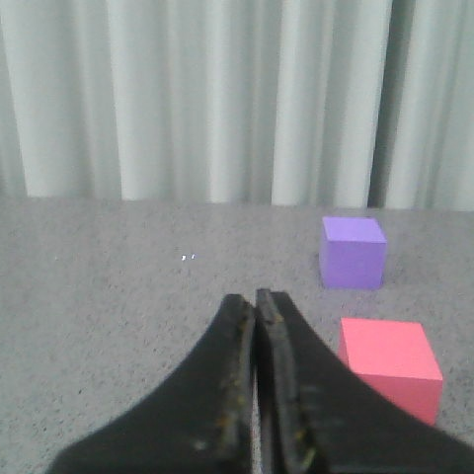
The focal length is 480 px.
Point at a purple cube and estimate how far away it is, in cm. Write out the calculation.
Pixel: (353, 251)
Opposite edges: (351, 287), (354, 217)
Size in pixels = sqrt((354 - 351)^2 + (287 - 217)^2) = 70 px
Actual size ≈ 7.9 cm
Depth = focal length * actual size / size in pixels = 480 * 7.9 / 70 = 54.2 cm
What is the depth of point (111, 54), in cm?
66.5
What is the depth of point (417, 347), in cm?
34.6
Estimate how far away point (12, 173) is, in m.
0.76
